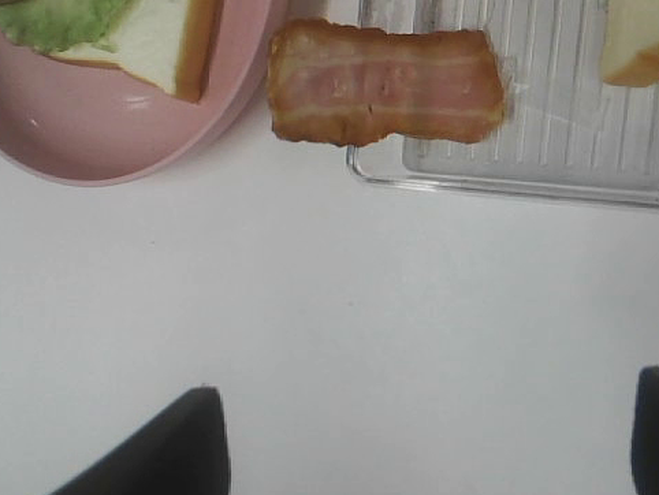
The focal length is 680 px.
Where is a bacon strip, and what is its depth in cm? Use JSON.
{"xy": [349, 85], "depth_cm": 25.6}
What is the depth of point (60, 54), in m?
0.342
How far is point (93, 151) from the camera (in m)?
0.356
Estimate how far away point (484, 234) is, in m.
0.310
